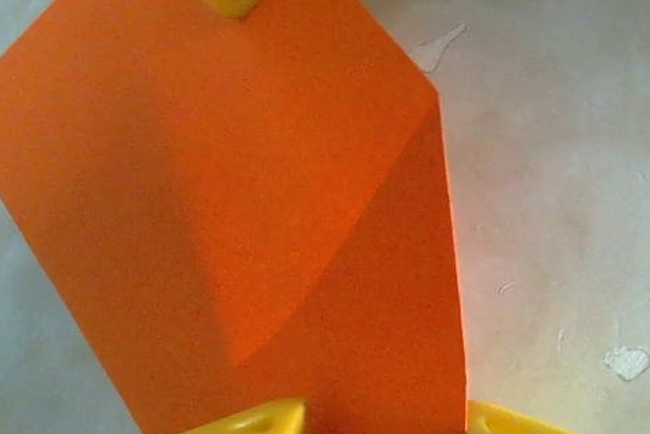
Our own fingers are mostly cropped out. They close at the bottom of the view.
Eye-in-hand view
From the wrist cam's viewpoint, getting the tool on the sheet seen at (264, 200) means going up.
To grasp the sheet seen at (264, 200), the jaws have to slide left.
To be level with the sheet seen at (264, 200), the gripper must still advance 2.3 cm.
